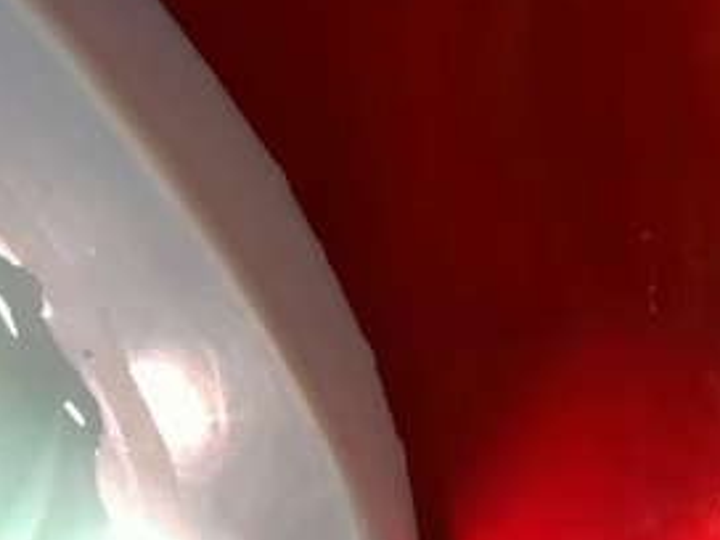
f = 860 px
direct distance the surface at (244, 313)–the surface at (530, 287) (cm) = 2.4
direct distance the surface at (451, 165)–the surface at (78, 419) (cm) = 5.4
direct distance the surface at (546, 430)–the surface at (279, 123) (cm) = 3.5
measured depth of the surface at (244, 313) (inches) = 2.9
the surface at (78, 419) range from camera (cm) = 9.6
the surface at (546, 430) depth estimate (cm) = 7.5
